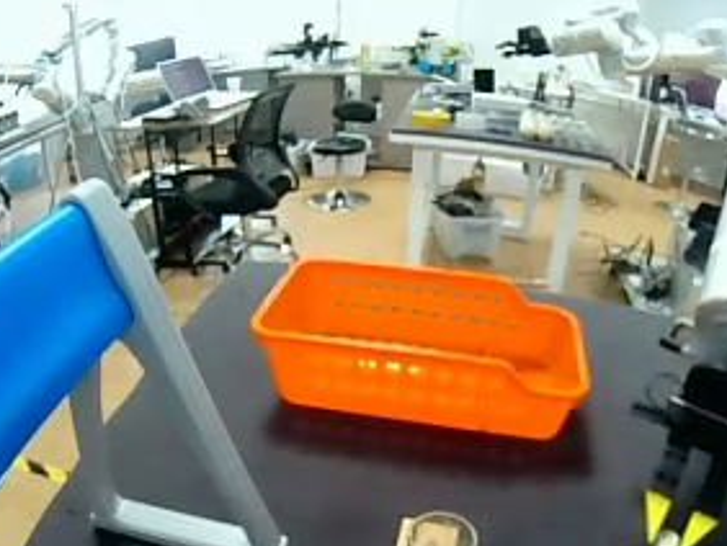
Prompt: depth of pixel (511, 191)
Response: 349.4 cm.

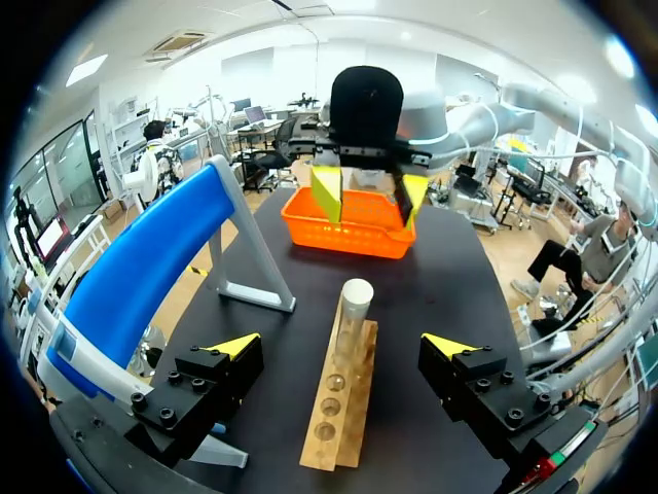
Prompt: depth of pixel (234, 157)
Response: 240.4 cm.

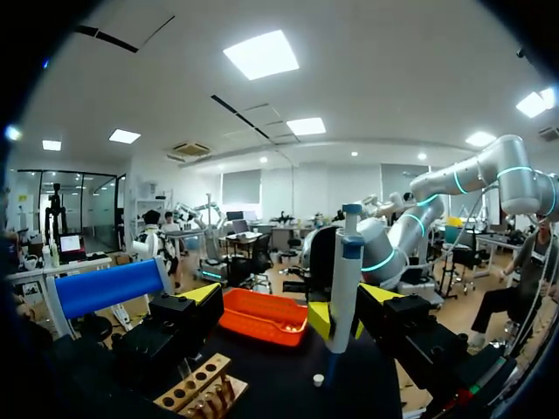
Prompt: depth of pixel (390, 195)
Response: 150.6 cm.

